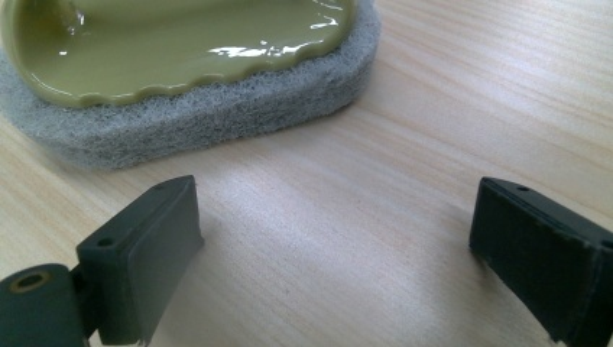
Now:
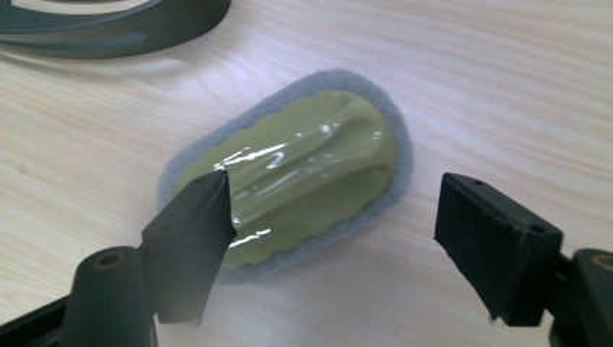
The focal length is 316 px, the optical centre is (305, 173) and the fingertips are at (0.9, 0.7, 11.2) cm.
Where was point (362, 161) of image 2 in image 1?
out of view
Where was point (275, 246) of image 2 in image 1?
[149, 79]
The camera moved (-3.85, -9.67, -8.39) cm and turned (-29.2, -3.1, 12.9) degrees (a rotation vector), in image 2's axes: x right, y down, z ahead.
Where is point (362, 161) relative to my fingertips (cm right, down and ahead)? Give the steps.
In image 1: out of view, so can't triangulate
Depth ≈ 14.5 cm
Right of the camera = (x - centre x) · depth / focal length = (362 - 305) · 14.5 / 316 = 2.6 cm
Down from the camera = (y - centre y) · depth / focal length = (161 - 173) · 14.5 / 316 = -0.6 cm
From the fingertips = (right, down, depth) - fingertips = (2.6, -0.6, 14.5) - (0.9, 0.7, 11.2) = (1.7, -1.3, 3.3) cm
Between the fingers? no
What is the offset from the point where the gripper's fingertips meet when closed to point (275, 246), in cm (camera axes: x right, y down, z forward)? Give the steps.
In image 1: (149, 79)
Lens distortion: small
Without the rotation = (149, 79) rotated by (29.2, 3.1, -12.9) degrees = (82, -87)
Disparity in y = -87 - 246 = -333 px
Pixels from centre = -87 - 173 = -260 px
Depth = (focal length · move down - pixels from centre · move ahead) / disparity = (316 · (-9.67) - (-260) · (-8.39)) / (-333) = (-3055.72 - 2181.4) / (-333) = -5237.12 / (-333) = 15.7 cm
Right of the camera = (x - centre x) · depth / focal length = (275 - 305) · 15.7 / 316 = -1.5 cm
Down from the camera = (y - centre y) · depth / focal length = (246 - 173) · 15.7 / 316 = 3.6 cm
From the fingertips = (right, down, depth) - fingertips = (-1.5, 3.6, 15.7) - (0.9, 0.7, 11.2) = (-2.4, 2.9, 4.5) cm
Between the fingers? no
